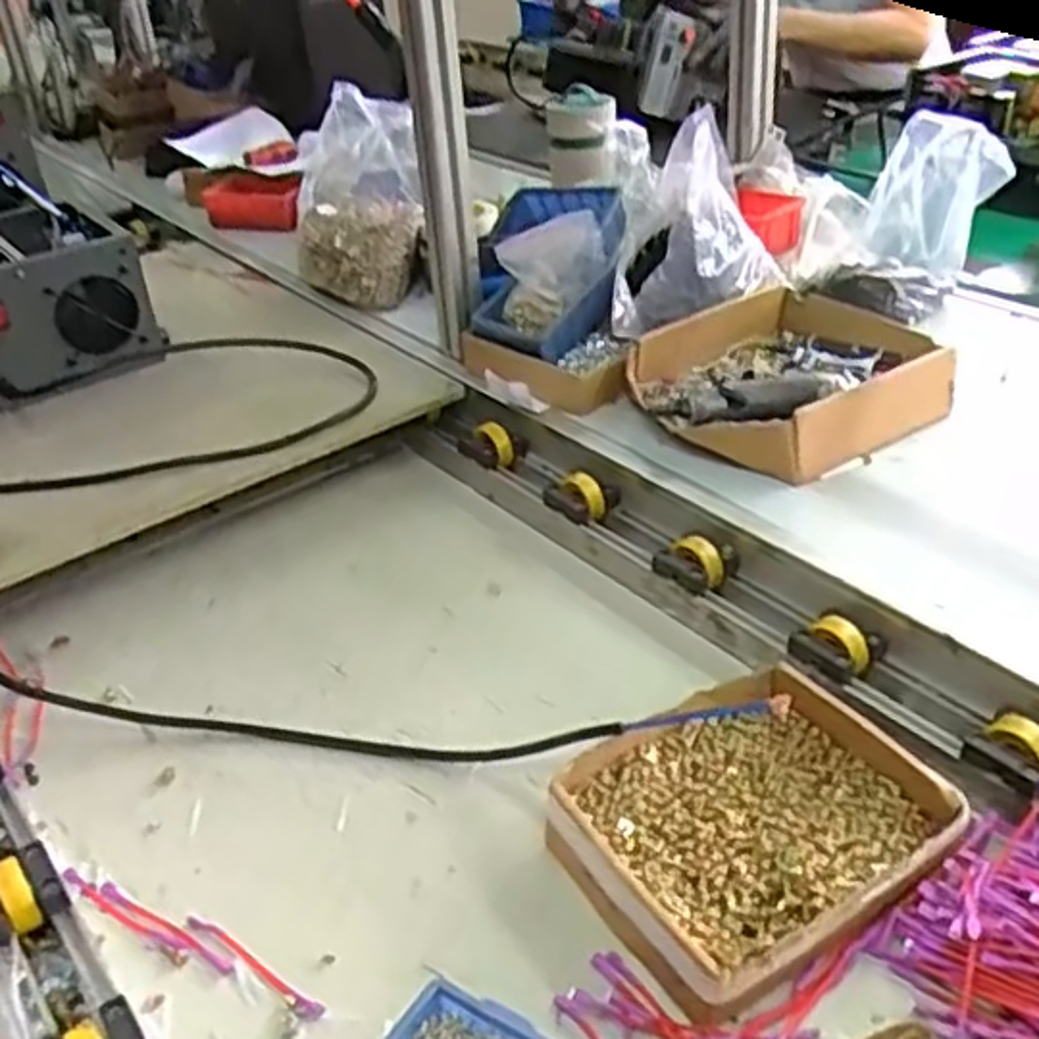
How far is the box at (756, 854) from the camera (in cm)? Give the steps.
Edges: (613, 935), (880, 728)
Actual size: about 22.3 cm
Apparent size = sqrt((880 - 613)^2 + (935 - 728)^2) = 338 px
Focal length: about 1100 px
Depth = focal length * actual size / apparent size = 1100 * 22.3 / 338 = 72.6 cm
